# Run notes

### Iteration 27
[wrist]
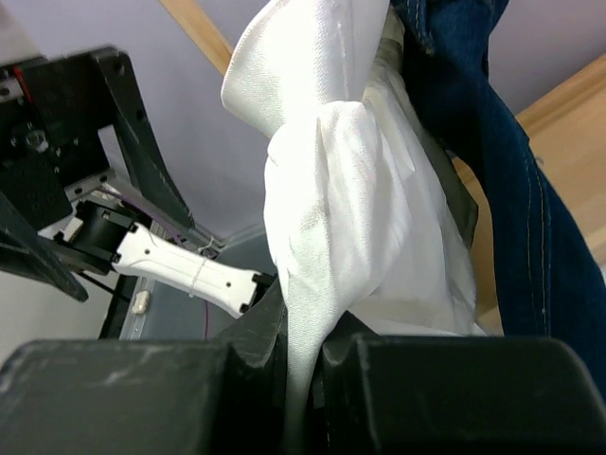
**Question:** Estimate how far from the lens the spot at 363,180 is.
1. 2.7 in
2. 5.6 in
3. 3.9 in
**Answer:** 3

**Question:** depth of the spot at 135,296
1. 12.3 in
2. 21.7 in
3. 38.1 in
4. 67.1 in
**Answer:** 3

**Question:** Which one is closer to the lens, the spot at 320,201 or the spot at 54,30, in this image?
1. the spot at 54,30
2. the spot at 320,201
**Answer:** 2

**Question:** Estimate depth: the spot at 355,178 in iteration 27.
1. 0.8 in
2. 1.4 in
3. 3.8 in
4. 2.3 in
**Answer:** 3


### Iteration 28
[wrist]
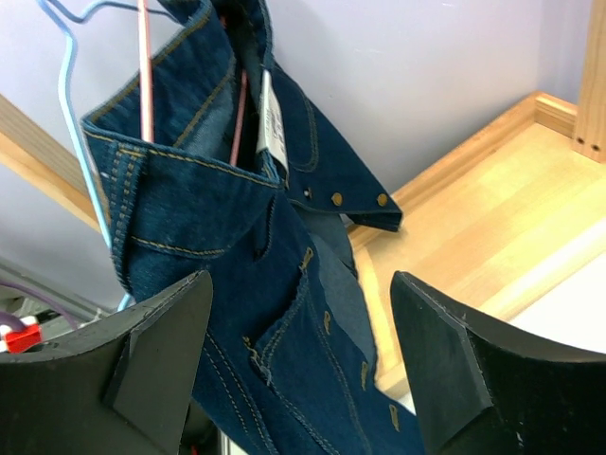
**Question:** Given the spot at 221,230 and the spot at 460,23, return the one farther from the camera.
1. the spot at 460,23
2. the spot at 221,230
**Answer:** 1

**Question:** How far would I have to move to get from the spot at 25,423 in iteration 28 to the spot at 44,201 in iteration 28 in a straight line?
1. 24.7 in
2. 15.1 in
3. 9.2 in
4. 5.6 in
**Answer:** 1


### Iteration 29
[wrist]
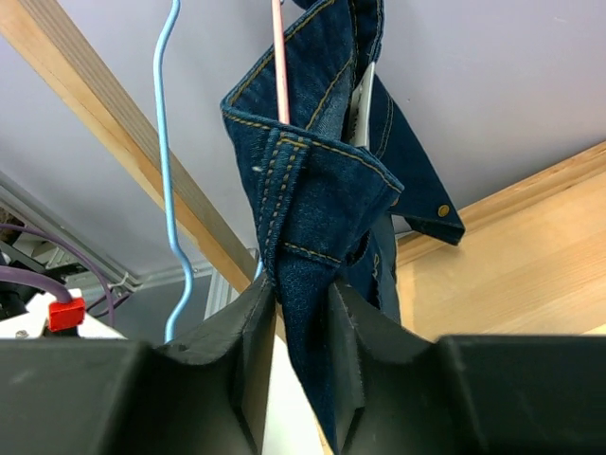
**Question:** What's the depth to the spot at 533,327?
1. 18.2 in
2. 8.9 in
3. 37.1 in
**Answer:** 1

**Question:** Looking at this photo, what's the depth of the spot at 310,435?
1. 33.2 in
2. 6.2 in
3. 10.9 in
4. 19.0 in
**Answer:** 4

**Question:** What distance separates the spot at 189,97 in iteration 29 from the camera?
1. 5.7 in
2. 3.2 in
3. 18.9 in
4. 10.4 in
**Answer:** 3

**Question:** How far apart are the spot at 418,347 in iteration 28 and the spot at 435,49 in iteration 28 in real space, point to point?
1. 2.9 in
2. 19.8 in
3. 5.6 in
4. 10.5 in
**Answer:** 2


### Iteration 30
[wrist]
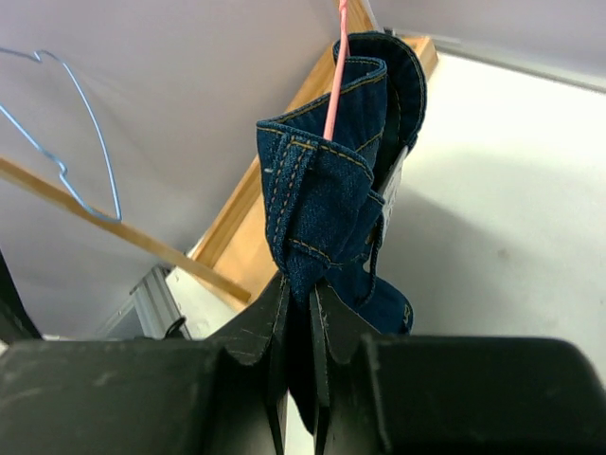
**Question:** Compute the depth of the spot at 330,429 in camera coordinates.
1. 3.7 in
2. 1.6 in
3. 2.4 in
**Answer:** 3

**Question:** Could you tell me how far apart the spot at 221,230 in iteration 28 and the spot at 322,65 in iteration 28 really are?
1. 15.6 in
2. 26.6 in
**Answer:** 1

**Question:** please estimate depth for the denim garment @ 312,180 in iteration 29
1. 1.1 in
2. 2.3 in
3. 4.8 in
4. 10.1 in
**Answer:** 3

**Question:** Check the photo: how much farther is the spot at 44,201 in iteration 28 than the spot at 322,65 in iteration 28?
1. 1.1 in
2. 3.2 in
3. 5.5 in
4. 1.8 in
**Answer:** 2

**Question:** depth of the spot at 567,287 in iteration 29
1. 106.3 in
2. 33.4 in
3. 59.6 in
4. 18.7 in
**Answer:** 4

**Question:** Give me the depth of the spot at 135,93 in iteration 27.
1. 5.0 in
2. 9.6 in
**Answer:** 2

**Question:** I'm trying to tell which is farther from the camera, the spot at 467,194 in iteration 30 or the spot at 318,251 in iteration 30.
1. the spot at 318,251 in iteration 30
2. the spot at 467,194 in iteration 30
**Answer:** 2

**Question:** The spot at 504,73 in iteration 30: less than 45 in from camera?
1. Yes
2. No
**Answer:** 1

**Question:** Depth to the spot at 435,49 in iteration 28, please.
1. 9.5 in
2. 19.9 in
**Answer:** 2

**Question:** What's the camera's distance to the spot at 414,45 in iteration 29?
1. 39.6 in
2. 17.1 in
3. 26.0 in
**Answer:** 2

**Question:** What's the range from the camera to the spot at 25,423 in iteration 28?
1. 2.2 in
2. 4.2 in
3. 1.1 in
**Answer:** 1

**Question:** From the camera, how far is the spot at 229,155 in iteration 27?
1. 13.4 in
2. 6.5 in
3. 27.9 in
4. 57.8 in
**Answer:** 3

